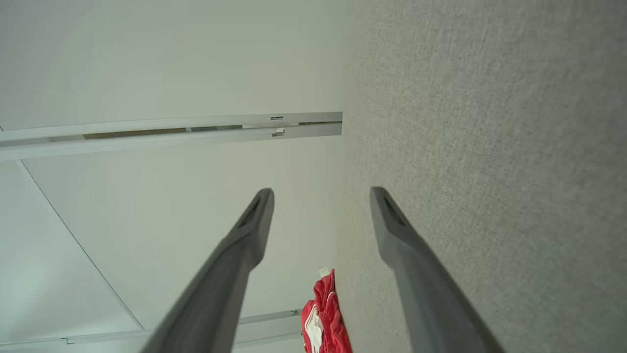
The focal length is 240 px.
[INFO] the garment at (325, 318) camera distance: 0.56 m.
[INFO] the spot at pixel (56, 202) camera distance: 0.70 m.
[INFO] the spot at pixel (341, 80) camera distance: 0.70 m.
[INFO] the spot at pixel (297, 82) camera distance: 0.68 m.
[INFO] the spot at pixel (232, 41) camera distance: 0.61 m.
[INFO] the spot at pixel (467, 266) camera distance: 0.15 m.
